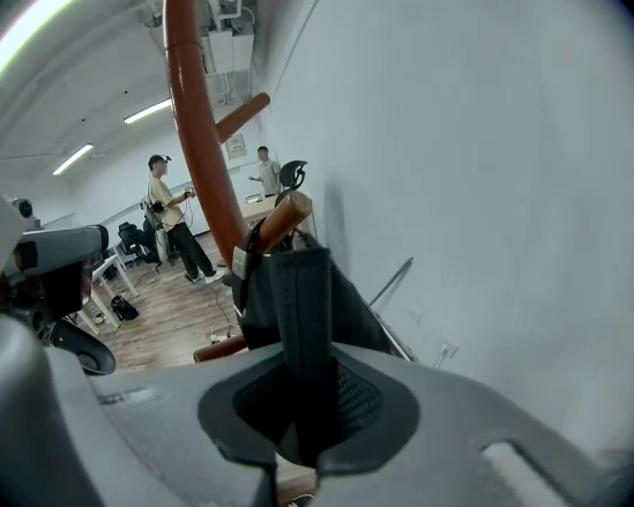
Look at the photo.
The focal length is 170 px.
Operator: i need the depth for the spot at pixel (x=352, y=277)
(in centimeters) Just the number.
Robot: 142.4
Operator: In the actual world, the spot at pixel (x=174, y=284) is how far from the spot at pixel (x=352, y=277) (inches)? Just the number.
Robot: 117.5
